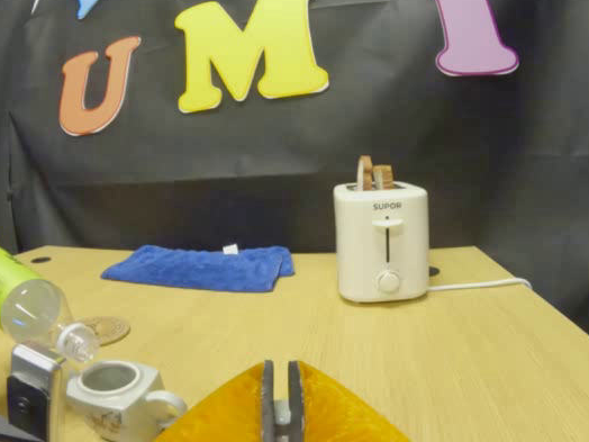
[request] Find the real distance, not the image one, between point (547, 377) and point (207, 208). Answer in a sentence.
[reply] In the real scene, point (547, 377) and point (207, 208) are separated by 687 millimeters, point to point.
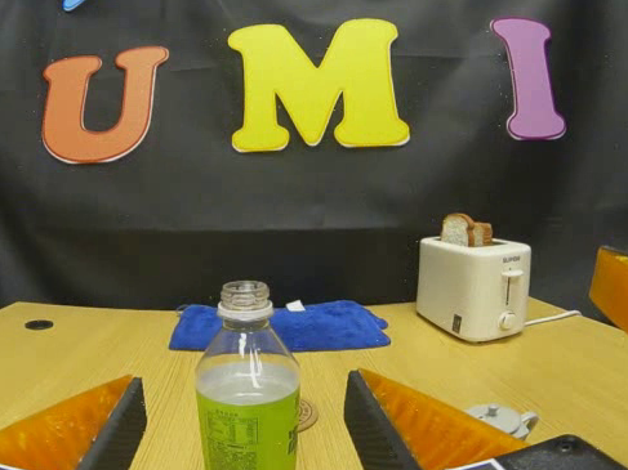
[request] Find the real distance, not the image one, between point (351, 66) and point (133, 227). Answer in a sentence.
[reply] In the real scene, point (351, 66) and point (133, 227) are separated by 568 millimeters, point to point.
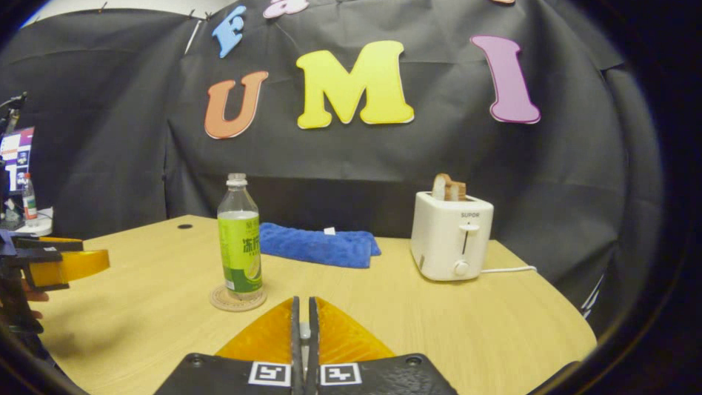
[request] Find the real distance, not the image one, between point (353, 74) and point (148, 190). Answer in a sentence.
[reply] In the real scene, point (353, 74) and point (148, 190) are separated by 1063 millimeters, point to point.
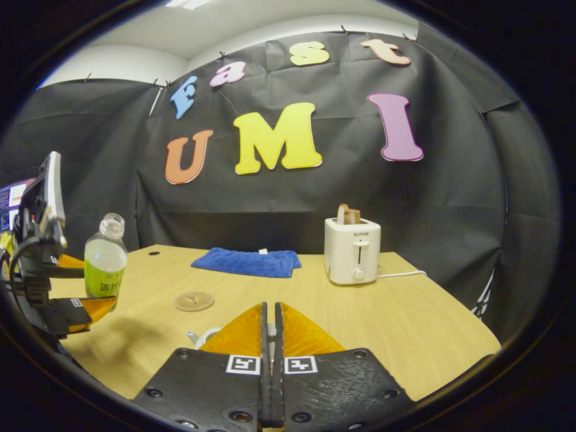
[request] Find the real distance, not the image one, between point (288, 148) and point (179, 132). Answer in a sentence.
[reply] In the real scene, point (288, 148) and point (179, 132) are separated by 688 millimeters, point to point.
